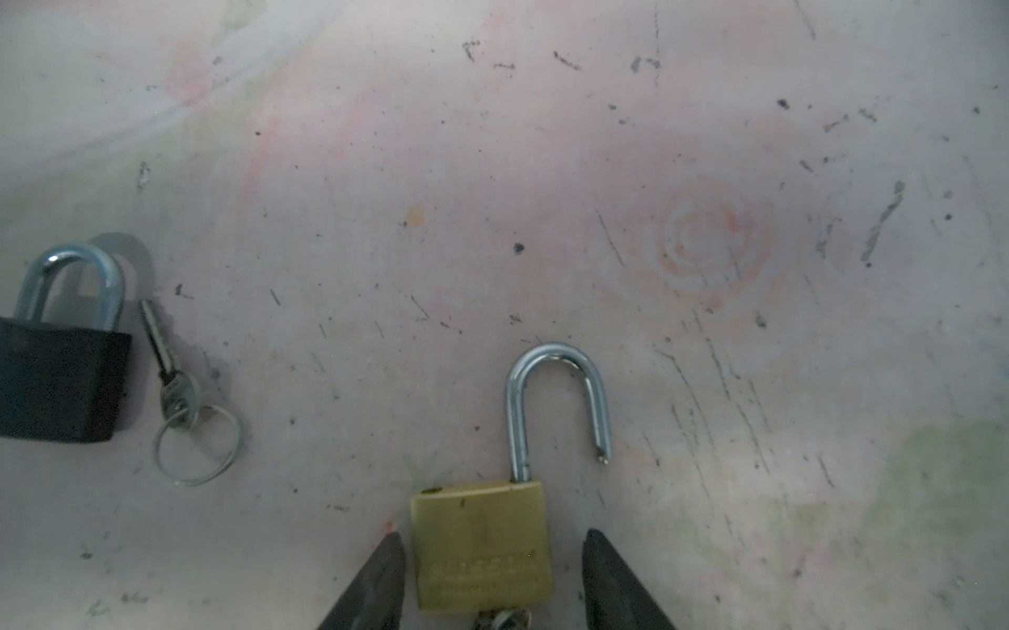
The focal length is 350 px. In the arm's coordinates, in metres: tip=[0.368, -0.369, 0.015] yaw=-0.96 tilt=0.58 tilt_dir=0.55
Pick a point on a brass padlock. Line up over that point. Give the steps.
Brass padlock: pixel (480, 545)
Going straight down, the gripper lands at: (487, 549)
Gap right in the image ≈ -0.002 m
Gap up in the image ≈ 0.003 m
Image right, in the arm's axes = (cos(yaw), sin(yaw)) = (cos(-0.96), sin(-0.96)) = (0.574, -0.819)
Image up, in the arm's axes = (-sin(yaw), cos(yaw)) = (0.819, 0.574)
Move = gap right × image right + gap up × image up = -0.002 × (0.574, -0.819) + 0.003 × (0.819, 0.574) = (0.001, 0.003) m
New position = tip + move = (0.368, -0.369) + (0.001, 0.003) = (0.369, -0.366) m
Length of the move = √(0.001² + 0.003²) = 0.003 m
Lined up already (within 0.02 m)? 0.003 < 0.02, so yes
